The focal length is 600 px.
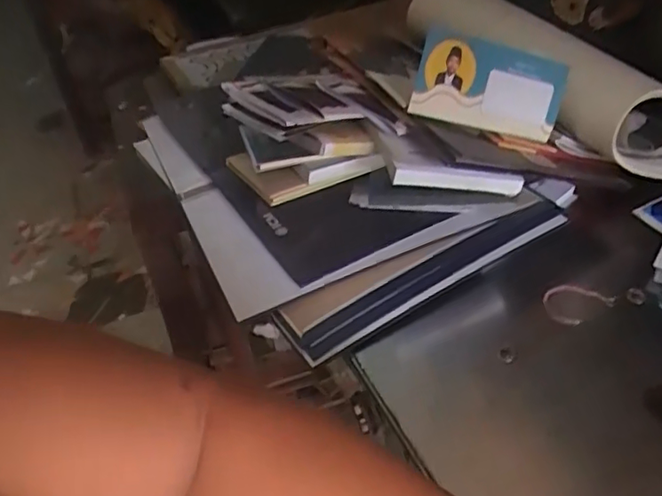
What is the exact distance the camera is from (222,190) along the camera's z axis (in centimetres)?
63.4

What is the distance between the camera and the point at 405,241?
55.0 cm

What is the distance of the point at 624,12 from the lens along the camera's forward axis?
592mm

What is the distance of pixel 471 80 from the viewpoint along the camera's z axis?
49.5 cm

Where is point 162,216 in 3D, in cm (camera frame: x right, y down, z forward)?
(-24.6, -4.5, 86.1)

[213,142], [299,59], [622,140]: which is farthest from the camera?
[299,59]

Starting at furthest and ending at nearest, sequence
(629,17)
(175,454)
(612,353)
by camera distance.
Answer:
(629,17), (612,353), (175,454)

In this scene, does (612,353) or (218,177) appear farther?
(218,177)

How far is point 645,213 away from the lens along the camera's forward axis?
0.548m

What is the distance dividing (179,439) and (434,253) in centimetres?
33.1

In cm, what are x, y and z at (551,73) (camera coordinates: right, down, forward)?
(18.8, -14.9, 51.4)

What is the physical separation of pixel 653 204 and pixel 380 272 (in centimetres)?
25.6

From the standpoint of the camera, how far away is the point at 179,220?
859 mm

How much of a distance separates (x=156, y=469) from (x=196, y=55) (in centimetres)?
91.0

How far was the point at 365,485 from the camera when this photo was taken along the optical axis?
269 mm

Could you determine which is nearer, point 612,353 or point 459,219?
point 612,353

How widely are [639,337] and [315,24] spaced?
0.756 m

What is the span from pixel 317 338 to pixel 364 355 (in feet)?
0.137

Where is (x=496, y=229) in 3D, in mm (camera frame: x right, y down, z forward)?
(154, -17, 564)

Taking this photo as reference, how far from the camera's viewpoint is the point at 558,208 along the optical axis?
59.2cm

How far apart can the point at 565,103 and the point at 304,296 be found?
283 millimetres

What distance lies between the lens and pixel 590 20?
0.587 meters

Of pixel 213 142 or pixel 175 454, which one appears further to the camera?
pixel 213 142
